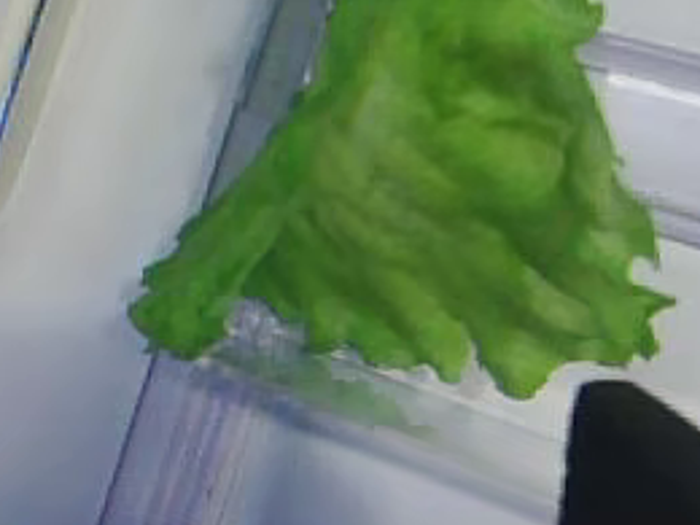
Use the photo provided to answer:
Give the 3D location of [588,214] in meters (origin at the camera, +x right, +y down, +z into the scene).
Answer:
(0.032, -0.007, 0.183)

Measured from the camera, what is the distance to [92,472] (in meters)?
0.285

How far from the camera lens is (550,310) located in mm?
208

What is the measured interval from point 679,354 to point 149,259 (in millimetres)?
110

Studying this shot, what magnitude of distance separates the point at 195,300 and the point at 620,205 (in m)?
0.061

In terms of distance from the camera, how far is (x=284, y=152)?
0.711ft

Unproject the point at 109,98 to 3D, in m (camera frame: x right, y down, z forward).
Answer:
(-0.054, -0.037, 0.290)

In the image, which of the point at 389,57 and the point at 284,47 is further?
the point at 284,47

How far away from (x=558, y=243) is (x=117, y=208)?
0.126 meters

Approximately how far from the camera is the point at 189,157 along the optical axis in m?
0.284

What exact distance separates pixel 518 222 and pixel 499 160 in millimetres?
10

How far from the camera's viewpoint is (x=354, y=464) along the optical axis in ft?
0.886

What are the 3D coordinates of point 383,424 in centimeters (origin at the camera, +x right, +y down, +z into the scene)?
(0.6, 3.2, 26.9)

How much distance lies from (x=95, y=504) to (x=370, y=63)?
0.130m

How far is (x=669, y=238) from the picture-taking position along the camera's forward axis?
25.6 cm

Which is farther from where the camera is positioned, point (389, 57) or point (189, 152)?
point (189, 152)

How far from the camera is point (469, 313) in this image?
0.754ft

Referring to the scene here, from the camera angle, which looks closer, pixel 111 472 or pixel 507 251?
pixel 507 251

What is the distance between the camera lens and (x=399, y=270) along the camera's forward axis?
9.15 inches

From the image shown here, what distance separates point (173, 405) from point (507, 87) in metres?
0.125

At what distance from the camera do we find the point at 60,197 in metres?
0.292
